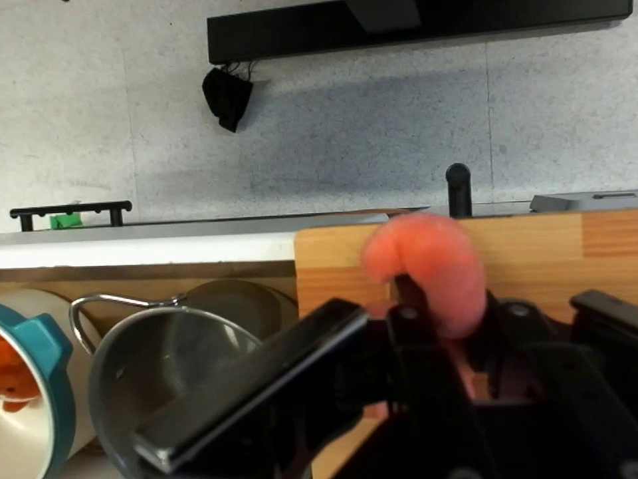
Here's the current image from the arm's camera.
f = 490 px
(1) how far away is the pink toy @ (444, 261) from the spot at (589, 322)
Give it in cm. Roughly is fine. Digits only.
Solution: 4
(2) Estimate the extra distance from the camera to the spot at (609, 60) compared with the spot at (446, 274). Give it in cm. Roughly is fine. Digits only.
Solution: 57
